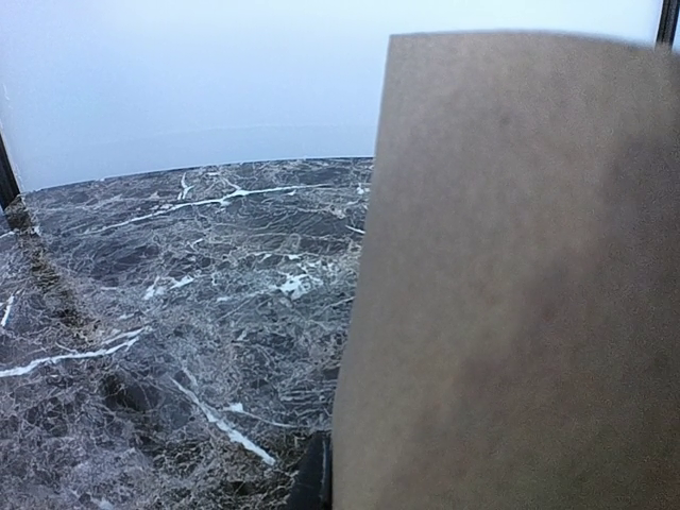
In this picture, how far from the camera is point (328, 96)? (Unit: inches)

~18.2 inches

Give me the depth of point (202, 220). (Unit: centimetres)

~35.1 centimetres

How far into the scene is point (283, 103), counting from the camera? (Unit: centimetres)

~45.7 centimetres

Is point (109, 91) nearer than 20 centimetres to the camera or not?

no

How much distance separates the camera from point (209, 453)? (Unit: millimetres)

~173 millimetres

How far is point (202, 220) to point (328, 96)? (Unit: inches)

~9.7 inches

